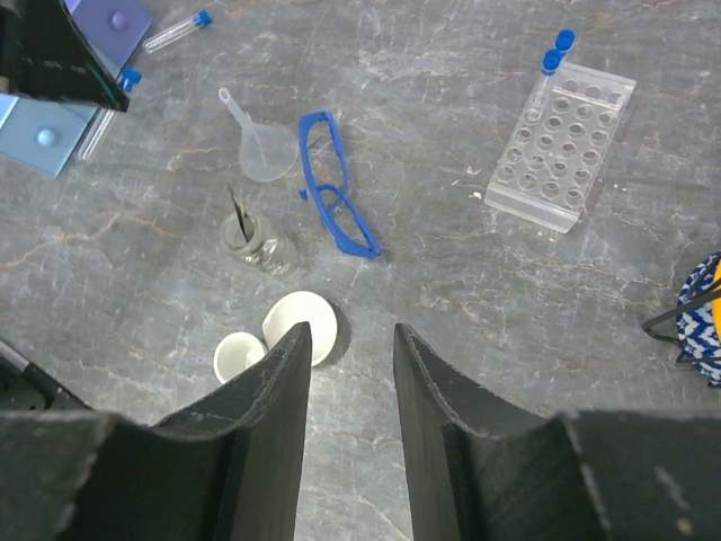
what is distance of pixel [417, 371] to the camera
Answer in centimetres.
9.9 centimetres
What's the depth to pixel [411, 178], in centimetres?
41.4 centimetres
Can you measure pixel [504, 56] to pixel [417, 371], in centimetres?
42.0 centimetres
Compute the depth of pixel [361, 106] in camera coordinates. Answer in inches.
17.4 inches
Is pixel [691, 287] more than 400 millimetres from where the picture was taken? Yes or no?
no
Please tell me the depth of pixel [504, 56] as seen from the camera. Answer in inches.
16.8 inches
